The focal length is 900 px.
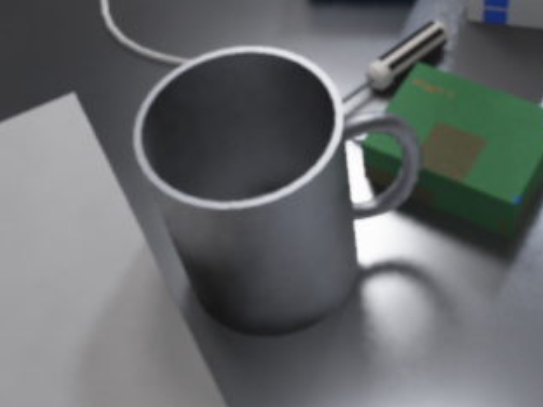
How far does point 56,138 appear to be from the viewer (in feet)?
1.613

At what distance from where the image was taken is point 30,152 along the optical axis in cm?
48.8

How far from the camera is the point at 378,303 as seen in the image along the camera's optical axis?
0.462m

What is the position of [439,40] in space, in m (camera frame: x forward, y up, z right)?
(0.547, 0.100, 0.104)

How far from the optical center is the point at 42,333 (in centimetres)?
42.3

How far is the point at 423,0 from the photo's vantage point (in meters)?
0.585

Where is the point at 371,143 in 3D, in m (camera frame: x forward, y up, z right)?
(0.482, 0.032, 0.054)

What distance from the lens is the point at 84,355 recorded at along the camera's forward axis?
41.4 cm

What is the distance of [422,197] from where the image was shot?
490 mm

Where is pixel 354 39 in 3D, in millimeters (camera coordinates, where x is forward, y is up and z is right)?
(573, 105, 54)

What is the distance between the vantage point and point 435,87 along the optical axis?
0.499 meters

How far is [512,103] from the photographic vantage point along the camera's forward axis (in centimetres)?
48.5
